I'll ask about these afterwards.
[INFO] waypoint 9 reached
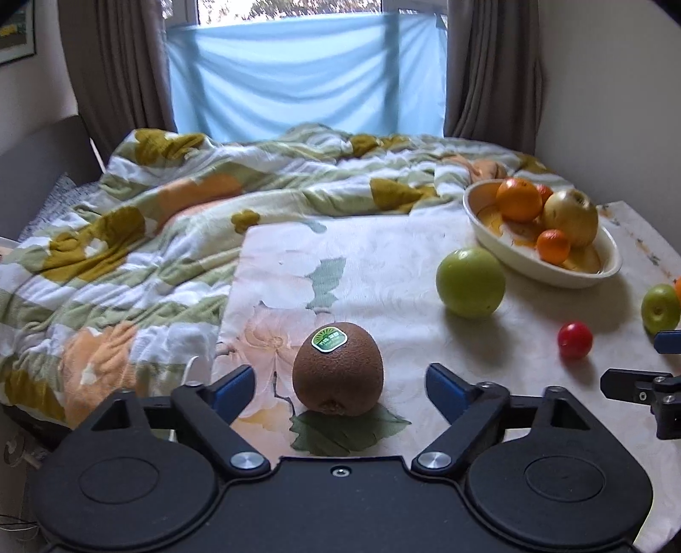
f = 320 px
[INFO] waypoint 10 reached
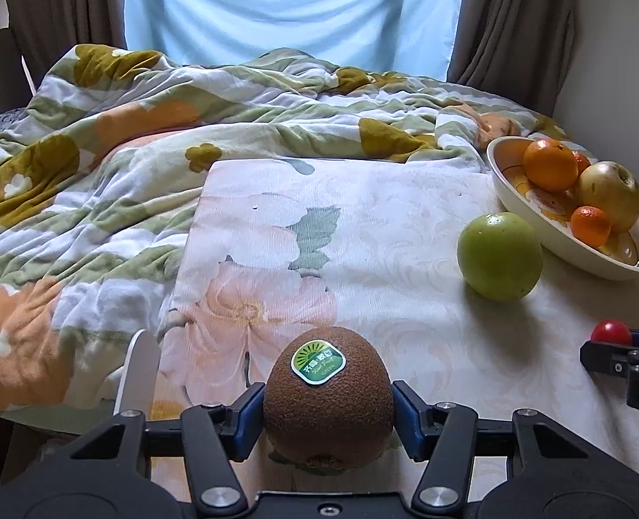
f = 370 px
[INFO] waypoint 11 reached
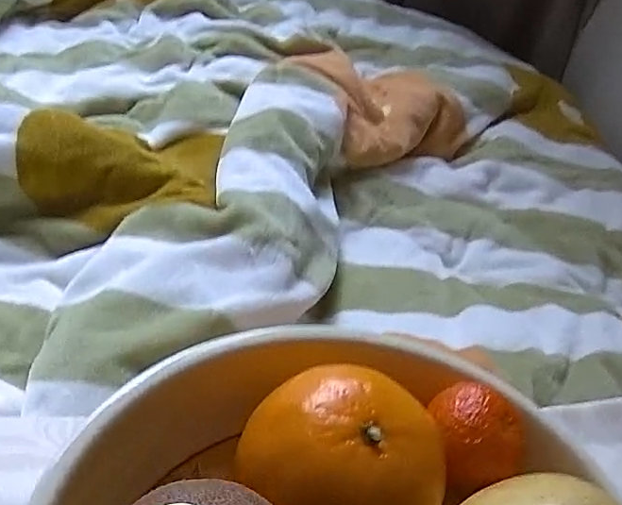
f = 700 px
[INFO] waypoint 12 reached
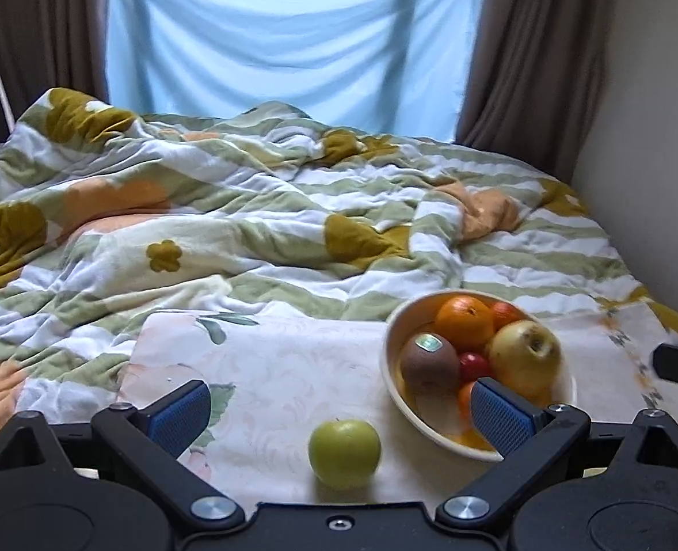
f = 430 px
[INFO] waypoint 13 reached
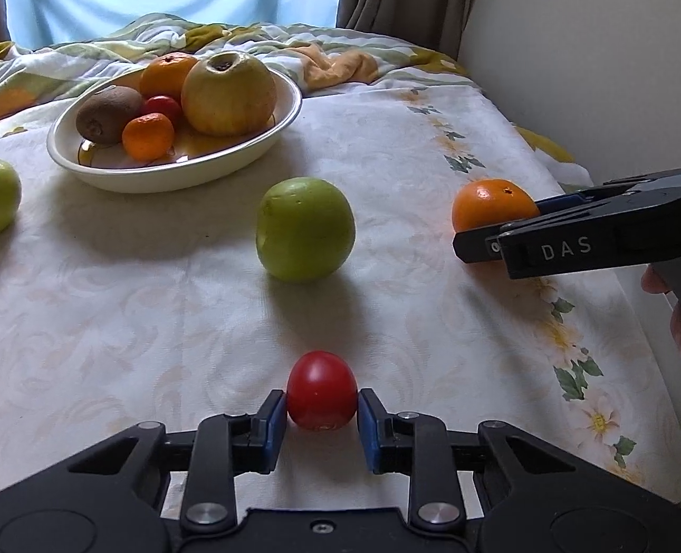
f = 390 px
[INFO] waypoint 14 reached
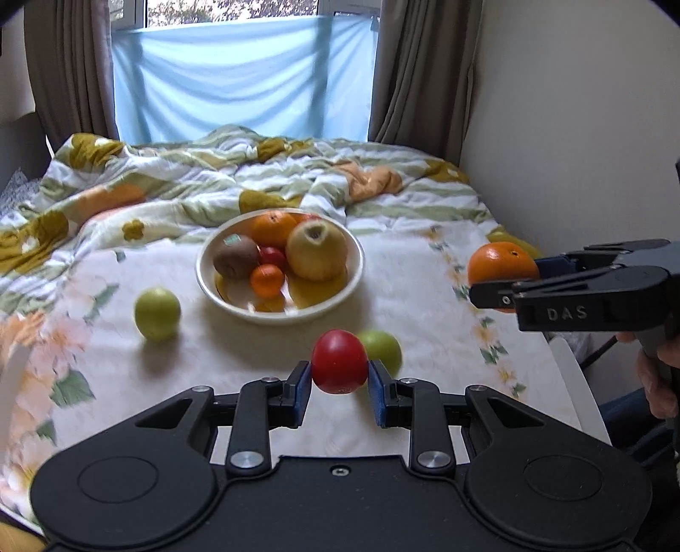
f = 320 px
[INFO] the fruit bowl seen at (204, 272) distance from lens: 13.3in.
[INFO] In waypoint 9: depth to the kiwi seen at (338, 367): 6.5in.
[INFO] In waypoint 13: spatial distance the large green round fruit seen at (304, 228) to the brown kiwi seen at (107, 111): 7.5in.
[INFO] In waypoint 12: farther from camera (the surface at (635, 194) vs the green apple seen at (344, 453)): The surface at (635, 194).
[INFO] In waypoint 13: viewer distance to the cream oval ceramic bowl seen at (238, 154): 8.8in.
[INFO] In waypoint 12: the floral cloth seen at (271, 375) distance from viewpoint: 14.7in.
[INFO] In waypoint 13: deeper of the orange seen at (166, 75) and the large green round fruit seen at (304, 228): The orange.
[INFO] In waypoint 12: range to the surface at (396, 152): 44.3in.
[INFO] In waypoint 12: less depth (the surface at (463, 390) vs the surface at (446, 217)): The surface at (463, 390).
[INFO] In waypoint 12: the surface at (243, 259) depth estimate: 29.8in.
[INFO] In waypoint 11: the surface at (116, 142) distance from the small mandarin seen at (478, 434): 17.0in.
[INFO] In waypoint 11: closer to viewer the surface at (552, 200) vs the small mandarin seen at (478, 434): The small mandarin seen at (478, 434).
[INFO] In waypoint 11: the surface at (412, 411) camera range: 7.3in.
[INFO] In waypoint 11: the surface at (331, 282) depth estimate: 23.2in.
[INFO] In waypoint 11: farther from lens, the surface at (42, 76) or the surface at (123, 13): The surface at (123, 13).
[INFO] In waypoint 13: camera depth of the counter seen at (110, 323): 6.8in.
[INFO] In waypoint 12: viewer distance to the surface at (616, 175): 43.9in.
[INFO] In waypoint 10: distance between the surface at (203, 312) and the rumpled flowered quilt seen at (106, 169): 23.0in.
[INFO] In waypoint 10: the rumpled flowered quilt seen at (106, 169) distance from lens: 24.1in.
